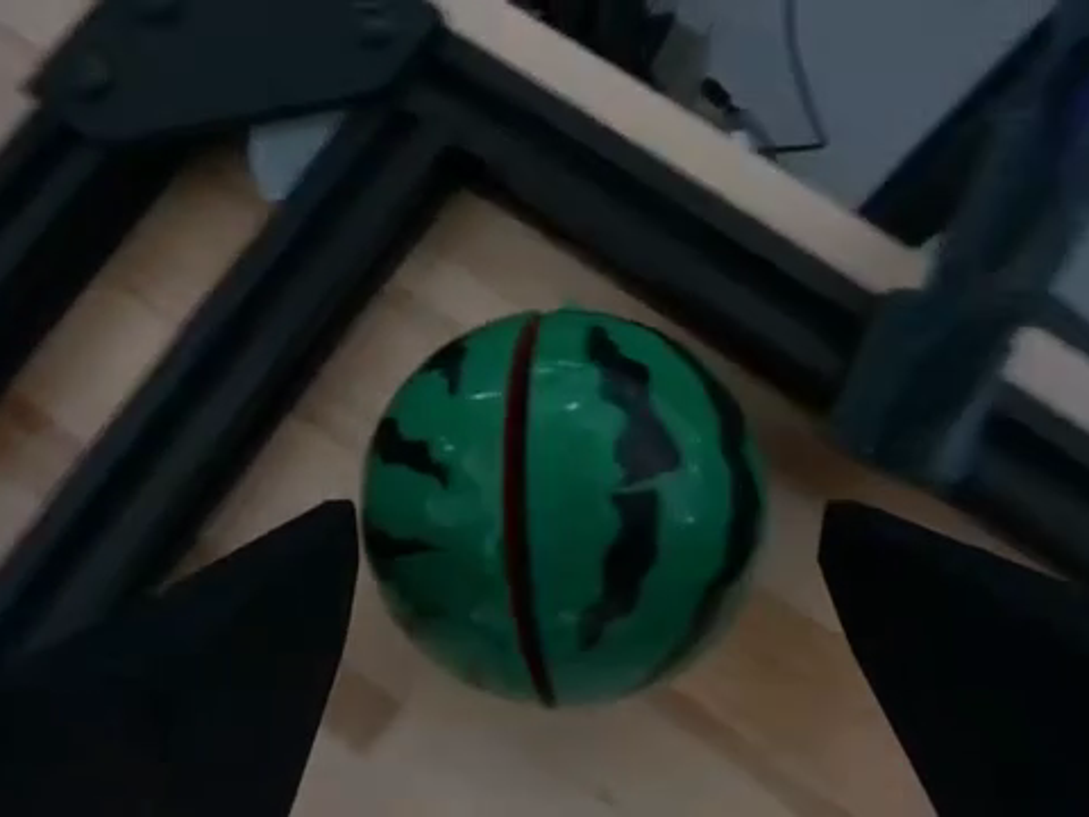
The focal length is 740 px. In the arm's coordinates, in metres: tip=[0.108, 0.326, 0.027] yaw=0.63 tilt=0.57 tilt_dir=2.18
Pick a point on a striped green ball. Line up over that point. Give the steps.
Striped green ball: pixel (566, 504)
Where the gripper would land: (594, 542)
Gap right in the picture: about -0.005 m
Gap up in the picture: about 0.005 m
Picture right, in the arm's axes = (cos(yaw), sin(yaw)) = (cos(0.63), sin(0.63)) = (0.808, 0.589)
Picture up, in the arm's axes = (-sin(yaw), cos(yaw)) = (-0.589, 0.808)
Move = gap right * picture right + gap up * picture up = -0.005 * (0.808, 0.589) + 0.005 * (-0.589, 0.808) = (-0.007, 0.001) m
Goal = tip + move = (0.108, 0.326) + (-0.007, 0.001) = (0.101, 0.327) m
Distance to move = sqrt((-0.007)^2 + 0.001^2) = 0.007 m
Lined up before moving (within 0.02 m)? 0.007 < 0.02, so yes
